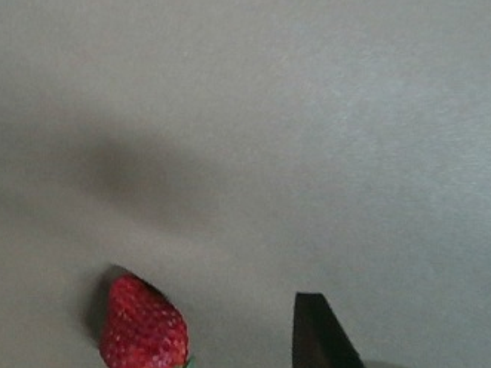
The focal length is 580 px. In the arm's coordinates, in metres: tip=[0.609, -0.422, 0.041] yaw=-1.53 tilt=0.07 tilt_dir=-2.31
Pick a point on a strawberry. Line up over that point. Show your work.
Strawberry: at (144, 334)
Where the gripper would land: (127, 262)
Gap right in the picture ≈ 0.005 m
Gap up in the picture ≈ -0.020 m
Picture right, in the arm's axes = (cos(yaw), sin(yaw)) = (cos(-1.53), sin(-1.53)) = (0.041, -0.999)
Picture up, in the arm's axes = (-sin(yaw), cos(yaw)) = (0.999, 0.041)
Move = gap right × picture right + gap up × picture up = 0.005 × (0.041, -0.999) + (-0.020) × (0.999, 0.041) = (-0.020, -0.006) m
New position = tip + move = (0.609, -0.422) + (-0.020, -0.006) = (0.589, -0.428) m
Length of the move = √((-0.020)² + (-0.006)²) = 0.021 m
Lined up before moving (within 0.02 m)? 0.021 ≥ 0.02, so no
